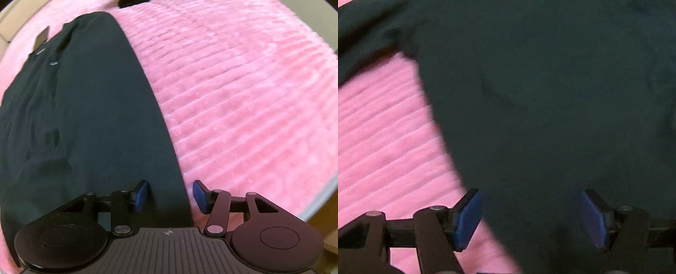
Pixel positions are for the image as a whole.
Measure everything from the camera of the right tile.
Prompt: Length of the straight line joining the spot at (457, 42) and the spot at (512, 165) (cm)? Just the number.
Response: 14

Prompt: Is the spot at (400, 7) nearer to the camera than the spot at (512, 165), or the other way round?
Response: spot at (512, 165)

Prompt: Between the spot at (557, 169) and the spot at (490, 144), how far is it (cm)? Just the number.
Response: 6

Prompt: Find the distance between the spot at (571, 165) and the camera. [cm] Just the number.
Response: 24

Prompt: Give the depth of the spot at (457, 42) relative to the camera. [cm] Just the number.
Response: 29

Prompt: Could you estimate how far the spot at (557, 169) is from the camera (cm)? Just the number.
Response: 24

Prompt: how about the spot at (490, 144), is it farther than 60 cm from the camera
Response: No

